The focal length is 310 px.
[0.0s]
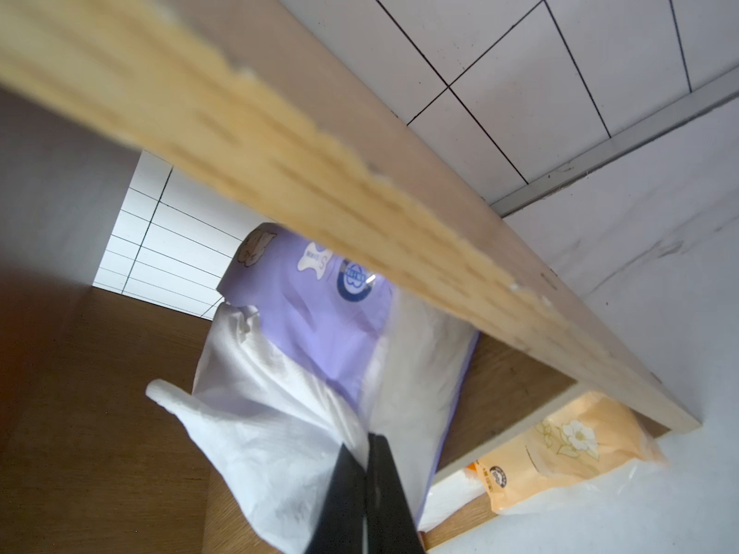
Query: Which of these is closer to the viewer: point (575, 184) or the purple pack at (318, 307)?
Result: purple pack at (318, 307)
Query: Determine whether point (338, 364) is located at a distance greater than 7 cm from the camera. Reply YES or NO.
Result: YES
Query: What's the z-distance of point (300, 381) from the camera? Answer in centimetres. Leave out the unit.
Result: 10.7
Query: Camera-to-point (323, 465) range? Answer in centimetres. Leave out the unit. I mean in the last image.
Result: 10.1
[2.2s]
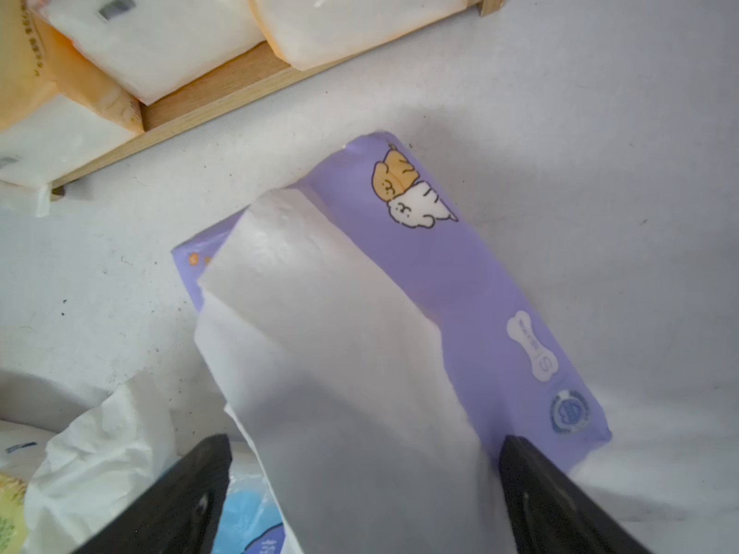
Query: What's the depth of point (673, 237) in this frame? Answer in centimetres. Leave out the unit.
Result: 14.2
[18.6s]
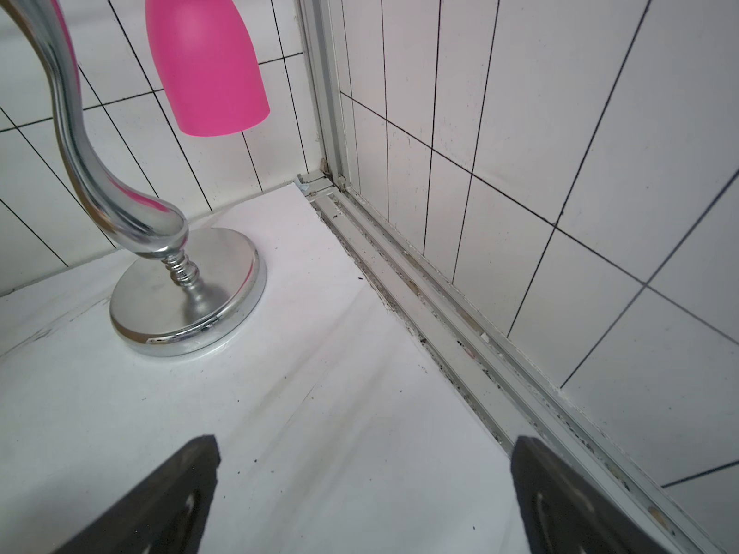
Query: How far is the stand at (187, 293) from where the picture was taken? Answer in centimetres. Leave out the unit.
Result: 29.8
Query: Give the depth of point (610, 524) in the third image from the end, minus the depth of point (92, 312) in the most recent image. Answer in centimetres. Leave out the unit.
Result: -12.0
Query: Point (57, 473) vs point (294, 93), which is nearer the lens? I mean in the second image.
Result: point (57, 473)
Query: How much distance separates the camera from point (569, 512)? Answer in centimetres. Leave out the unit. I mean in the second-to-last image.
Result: 6.7
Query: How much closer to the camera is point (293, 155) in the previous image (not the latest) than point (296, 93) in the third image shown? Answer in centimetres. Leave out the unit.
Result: 24.8
